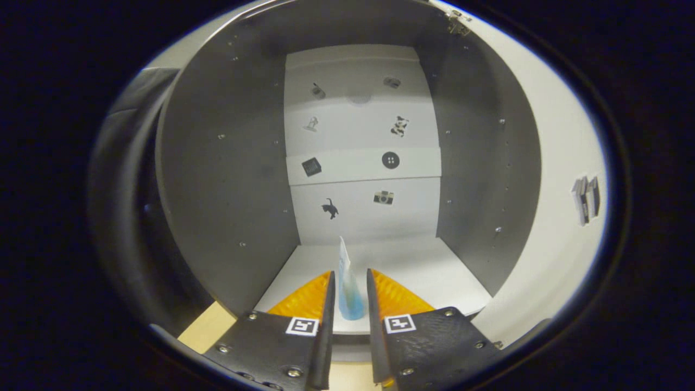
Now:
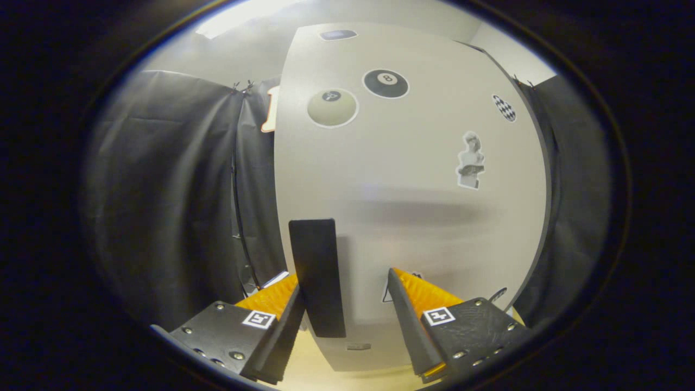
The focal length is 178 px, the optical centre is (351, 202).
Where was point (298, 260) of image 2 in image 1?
moved
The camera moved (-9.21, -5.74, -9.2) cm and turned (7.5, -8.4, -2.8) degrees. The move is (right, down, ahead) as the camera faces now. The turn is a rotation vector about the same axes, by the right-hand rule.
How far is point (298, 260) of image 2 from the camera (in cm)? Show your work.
In image 1: it moved, so can't triangulate
Estimated depth ≈ 11.2 cm
